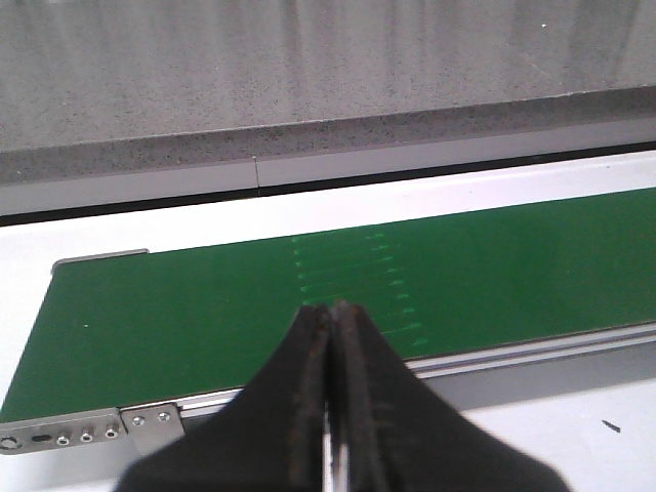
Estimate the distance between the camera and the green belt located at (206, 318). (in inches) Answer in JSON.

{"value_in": 14.7}

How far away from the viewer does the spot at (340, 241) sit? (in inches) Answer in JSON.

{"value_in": 17.3}

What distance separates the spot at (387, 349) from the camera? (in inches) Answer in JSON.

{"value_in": 3.7}

